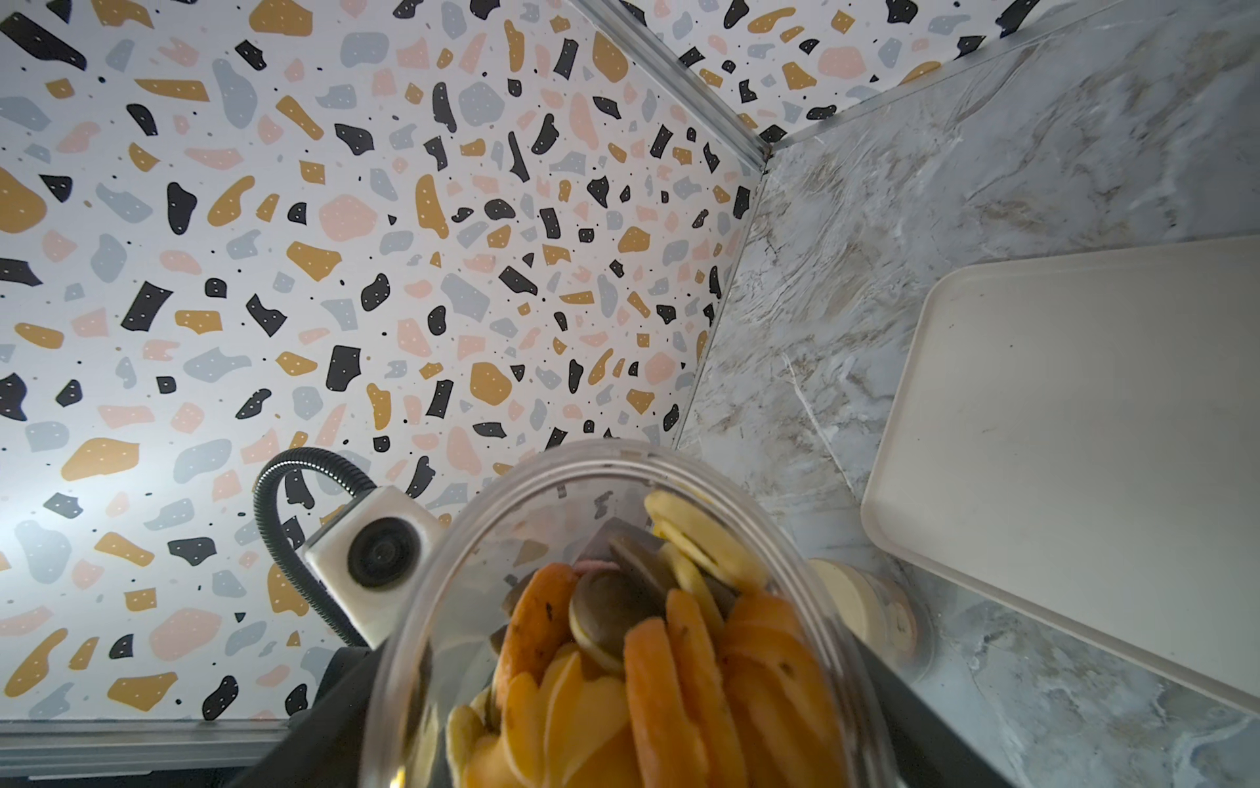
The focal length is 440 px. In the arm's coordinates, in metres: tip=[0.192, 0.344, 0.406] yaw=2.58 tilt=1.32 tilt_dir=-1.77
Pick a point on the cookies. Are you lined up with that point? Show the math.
Cookies: at (613, 614)
Going straight down, the gripper lands at: (1138, 728)
Offset right in the image: about 0.019 m, ignoring height (the point only appears left of the landing spot because of the viewpoint)
Offset up in the image: about -0.001 m
Image right, in the arm's axes = (cos(yaw), sin(yaw)) = (cos(2.58), sin(2.58)) = (-0.846, 0.533)
Image up, in the arm's axes = (-sin(yaw), cos(yaw)) = (-0.533, -0.846)
Move = offset right * image right + offset up * image up = 0.019 * (-0.846, 0.533) + (-0.001) * (-0.533, -0.846) = (-0.016, 0.011) m
New position = tip + move = (0.192, 0.344) + (-0.016, 0.011) = (0.176, 0.355) m
Distance to move = sqrt((-0.016)^2 + 0.011^2) = 0.019 m
Lined up (within 0.02 m)? 0.019 < 0.02, so yes
